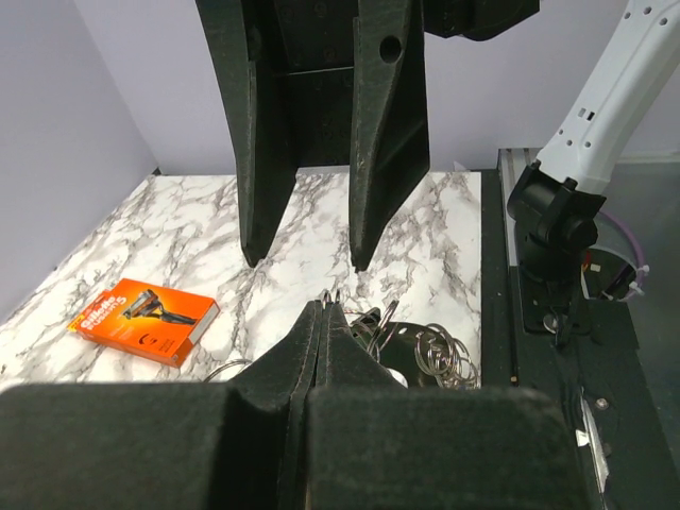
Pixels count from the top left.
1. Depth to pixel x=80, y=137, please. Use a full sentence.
Looking through the camera, pixel x=80, y=137 is about 760 mm away.
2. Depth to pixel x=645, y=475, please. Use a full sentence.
Looking through the camera, pixel x=645, y=475 is about 357 mm away.
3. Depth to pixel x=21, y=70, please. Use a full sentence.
Looking through the camera, pixel x=21, y=70 is about 651 mm away.
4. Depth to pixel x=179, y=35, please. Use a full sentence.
Looking through the camera, pixel x=179, y=35 is about 732 mm away.
